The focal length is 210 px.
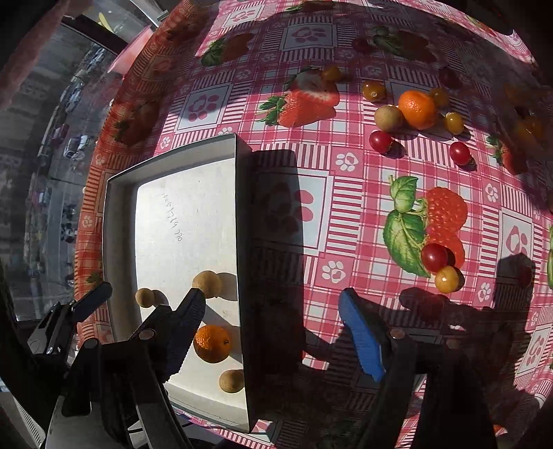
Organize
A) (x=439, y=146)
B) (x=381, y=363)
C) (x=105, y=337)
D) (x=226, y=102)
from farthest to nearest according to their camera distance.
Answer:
1. (x=105, y=337)
2. (x=226, y=102)
3. (x=439, y=146)
4. (x=381, y=363)

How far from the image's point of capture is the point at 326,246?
17.1cm

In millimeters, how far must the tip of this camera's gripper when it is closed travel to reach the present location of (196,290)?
47

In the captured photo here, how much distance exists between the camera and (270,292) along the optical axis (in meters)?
0.18

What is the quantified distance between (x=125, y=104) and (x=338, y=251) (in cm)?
37.7

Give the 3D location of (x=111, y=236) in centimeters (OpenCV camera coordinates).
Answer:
(-22.0, 0.1, 23.2)

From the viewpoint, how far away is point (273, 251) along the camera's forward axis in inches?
7.30

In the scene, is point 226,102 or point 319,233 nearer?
point 319,233

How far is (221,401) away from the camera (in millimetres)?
194

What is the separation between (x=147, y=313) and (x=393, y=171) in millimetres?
314

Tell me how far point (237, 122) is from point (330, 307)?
0.676 ft

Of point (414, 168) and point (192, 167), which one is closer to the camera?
point (414, 168)

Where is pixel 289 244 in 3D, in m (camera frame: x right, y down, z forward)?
(0.016, 0.007, 0.181)

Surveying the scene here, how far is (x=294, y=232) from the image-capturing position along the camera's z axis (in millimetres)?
181

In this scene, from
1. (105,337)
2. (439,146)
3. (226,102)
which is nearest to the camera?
(439,146)

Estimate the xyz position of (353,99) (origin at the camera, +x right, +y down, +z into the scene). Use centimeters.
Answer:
(8.2, -13.5, 16.7)

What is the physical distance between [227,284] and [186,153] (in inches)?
5.35

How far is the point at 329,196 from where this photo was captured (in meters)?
0.17

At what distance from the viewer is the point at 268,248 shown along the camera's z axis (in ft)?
0.61

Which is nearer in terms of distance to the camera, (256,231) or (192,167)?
(256,231)

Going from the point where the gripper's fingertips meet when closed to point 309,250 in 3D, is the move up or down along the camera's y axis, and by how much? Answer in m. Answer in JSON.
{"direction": "up", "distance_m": 0.024}

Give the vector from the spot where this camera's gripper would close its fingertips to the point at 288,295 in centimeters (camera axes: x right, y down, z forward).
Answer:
(1.3, 1.5, 5.0)

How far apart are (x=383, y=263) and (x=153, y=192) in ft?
0.86

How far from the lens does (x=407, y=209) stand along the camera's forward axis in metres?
0.15

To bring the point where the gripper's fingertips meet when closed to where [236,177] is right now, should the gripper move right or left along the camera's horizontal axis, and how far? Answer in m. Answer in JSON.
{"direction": "left", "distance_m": 0.028}

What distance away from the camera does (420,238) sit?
0.14 m

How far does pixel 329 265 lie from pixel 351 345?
7.5 centimetres
